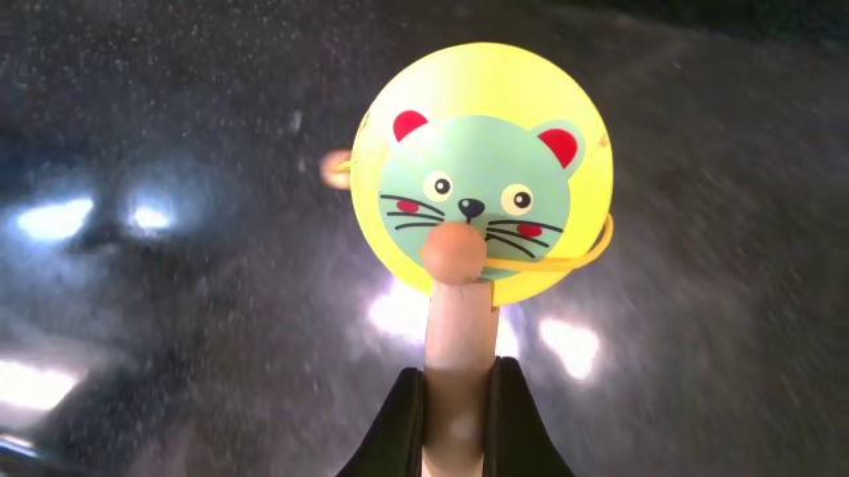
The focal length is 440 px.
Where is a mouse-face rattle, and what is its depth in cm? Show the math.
Location: (484, 186)
Edges: (350, 164), (613, 182)
Size in pixels = √((613 - 350)² + (182 - 164)²) = 264 px
Actual size ≈ 5.0 cm
Depth = focal length · actual size / size in pixels = 440 · 5.0 / 264 = 8.3 cm
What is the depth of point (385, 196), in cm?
8.6
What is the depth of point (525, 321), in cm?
23.7
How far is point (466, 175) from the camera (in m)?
0.080
